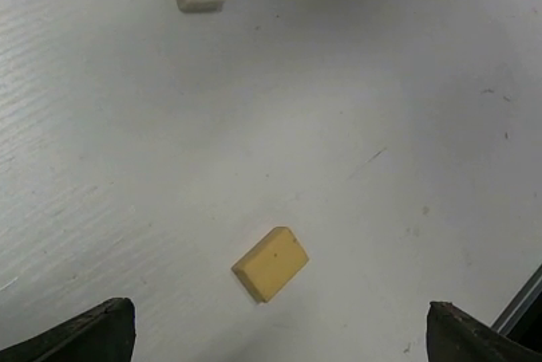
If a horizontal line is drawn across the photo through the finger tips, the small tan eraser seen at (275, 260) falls above it.
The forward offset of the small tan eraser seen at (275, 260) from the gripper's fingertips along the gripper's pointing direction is 7.6 centimetres.
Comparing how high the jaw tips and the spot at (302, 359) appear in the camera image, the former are higher.
